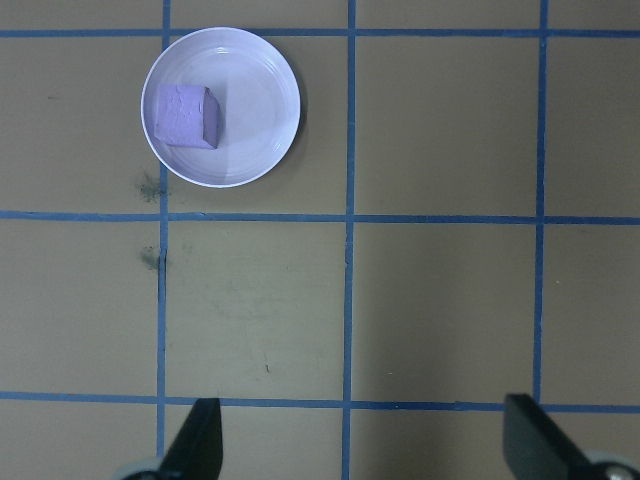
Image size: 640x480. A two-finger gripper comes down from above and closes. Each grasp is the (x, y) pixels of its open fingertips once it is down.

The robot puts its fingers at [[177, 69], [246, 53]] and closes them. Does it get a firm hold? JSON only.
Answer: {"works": false, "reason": "misses"}

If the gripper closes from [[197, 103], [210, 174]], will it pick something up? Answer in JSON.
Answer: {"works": false, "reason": "finger_hits_object"}

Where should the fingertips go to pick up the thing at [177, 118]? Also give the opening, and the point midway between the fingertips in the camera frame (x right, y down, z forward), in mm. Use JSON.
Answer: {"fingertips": [[153, 121], [225, 126]], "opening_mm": 89, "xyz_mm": [-167, -139, 565]}

